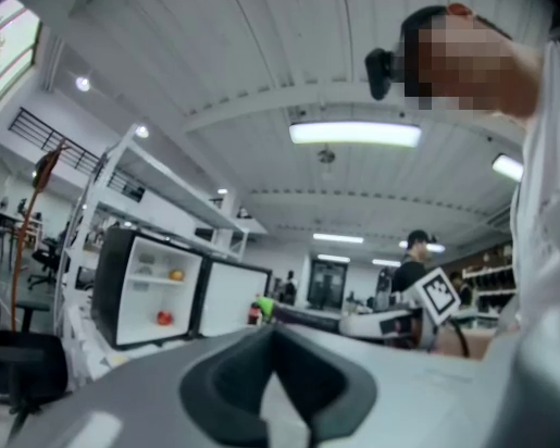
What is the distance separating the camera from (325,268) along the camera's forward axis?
6053 millimetres

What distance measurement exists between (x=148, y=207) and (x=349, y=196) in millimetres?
6081

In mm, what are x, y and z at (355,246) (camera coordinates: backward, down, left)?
(-5417, 737, -2620)

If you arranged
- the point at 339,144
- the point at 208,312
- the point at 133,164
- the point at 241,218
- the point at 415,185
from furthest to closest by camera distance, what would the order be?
1. the point at 241,218
2. the point at 415,185
3. the point at 339,144
4. the point at 133,164
5. the point at 208,312

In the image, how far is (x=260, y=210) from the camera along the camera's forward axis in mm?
4089

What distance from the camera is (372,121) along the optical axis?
1.215m

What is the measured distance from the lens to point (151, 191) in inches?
60.11

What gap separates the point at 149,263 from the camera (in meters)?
0.683

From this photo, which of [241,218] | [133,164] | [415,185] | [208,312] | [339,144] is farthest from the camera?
[241,218]

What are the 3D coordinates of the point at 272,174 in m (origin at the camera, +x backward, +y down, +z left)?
(-2.769, -0.849, 0.125)

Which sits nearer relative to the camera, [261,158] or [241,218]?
[261,158]

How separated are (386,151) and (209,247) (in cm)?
246.5

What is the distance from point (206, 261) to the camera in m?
0.795

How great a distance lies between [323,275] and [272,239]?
2.410m

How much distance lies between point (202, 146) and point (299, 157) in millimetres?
1380

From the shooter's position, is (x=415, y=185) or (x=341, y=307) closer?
(x=415, y=185)

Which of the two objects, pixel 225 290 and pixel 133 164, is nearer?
pixel 225 290

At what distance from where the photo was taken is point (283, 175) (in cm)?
275.8

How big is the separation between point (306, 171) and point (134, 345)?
8.837 feet

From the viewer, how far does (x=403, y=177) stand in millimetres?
2128

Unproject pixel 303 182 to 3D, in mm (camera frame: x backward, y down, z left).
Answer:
(-2817, -728, -414)

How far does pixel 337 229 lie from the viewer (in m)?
4.488

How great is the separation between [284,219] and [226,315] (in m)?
3.850
